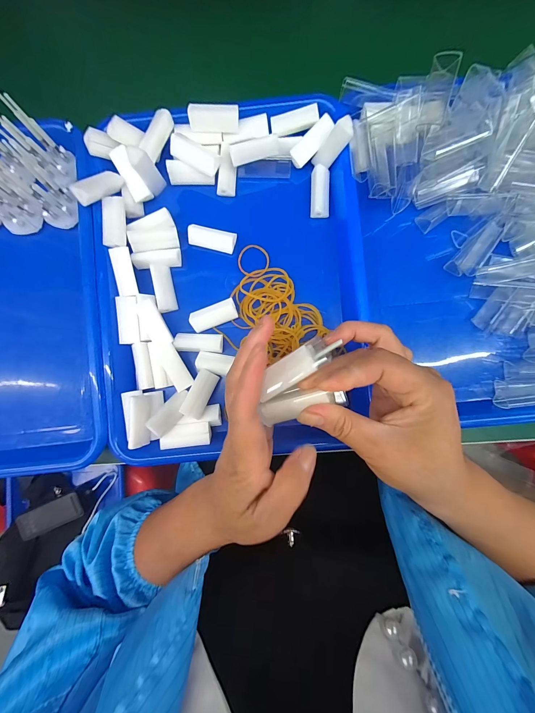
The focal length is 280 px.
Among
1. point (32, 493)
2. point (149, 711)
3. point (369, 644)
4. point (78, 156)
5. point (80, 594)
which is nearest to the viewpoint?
point (149, 711)

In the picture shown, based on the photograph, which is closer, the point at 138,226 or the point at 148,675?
the point at 148,675

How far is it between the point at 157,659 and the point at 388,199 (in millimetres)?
398

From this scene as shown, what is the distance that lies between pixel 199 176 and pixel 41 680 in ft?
1.375

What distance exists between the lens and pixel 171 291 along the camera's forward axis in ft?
0.924

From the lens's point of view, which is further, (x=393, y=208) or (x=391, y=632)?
(x=393, y=208)

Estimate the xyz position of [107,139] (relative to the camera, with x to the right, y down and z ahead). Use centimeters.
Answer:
(-14.8, -20.0, 25.7)

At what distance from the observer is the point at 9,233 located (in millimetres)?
285

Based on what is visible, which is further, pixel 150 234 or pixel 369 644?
pixel 150 234

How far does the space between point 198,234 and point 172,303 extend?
0.073m

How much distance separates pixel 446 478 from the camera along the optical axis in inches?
6.59

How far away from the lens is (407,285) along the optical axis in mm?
293

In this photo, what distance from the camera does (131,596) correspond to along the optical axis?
231mm

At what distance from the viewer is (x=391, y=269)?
0.959 ft

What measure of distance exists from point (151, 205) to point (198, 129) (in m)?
0.084

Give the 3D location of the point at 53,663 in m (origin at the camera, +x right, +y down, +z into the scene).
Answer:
(-0.151, 0.217, 0.196)

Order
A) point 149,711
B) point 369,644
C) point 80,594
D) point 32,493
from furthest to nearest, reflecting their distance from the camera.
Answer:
1. point 32,493
2. point 80,594
3. point 369,644
4. point 149,711

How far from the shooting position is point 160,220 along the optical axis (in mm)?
277

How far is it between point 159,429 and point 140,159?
24.0cm

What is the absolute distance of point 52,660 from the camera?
0.197 metres

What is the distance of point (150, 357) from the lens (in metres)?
0.265

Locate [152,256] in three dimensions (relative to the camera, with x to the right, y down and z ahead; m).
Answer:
(-0.114, -0.099, 0.275)

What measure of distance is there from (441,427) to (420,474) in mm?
31
